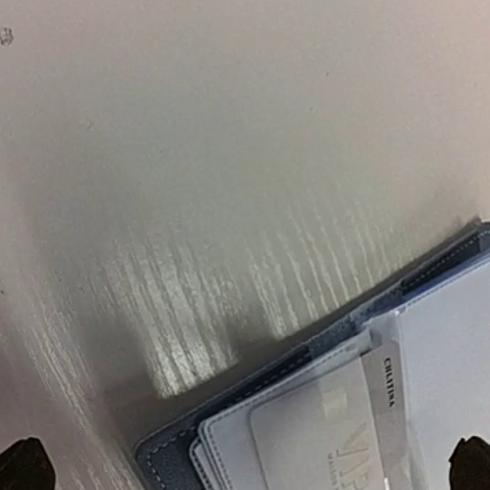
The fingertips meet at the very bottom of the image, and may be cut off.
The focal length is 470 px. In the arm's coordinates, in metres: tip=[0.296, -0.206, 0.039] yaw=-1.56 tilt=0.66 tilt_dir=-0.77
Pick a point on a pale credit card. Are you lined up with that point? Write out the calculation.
Pale credit card: pixel (314, 434)
Going straight down, the gripper lands at: (196, 429)
Gap right in the image ~ 0.039 m
Gap up in the image ~ -0.009 m
Image right, in the arm's axes = (cos(yaw), sin(yaw)) = (cos(-1.56), sin(-1.56)) = (0.011, -1.000)
Image up, in the arm's axes = (-sin(yaw), cos(yaw)) = (1.000, 0.011)
Move = gap right * image right + gap up * image up = 0.039 * (0.011, -1.000) + (-0.009) * (1.000, 0.011) = (-0.009, -0.039) m
Goal = tip + move = (0.296, -0.206) + (-0.009, -0.039) = (0.287, -0.245) m
Length of the move = sqrt((-0.009)**2 + (-0.039)**2) = 0.040 m
Lined up (within 0.02 m)? 0.040 >= 0.02, so no
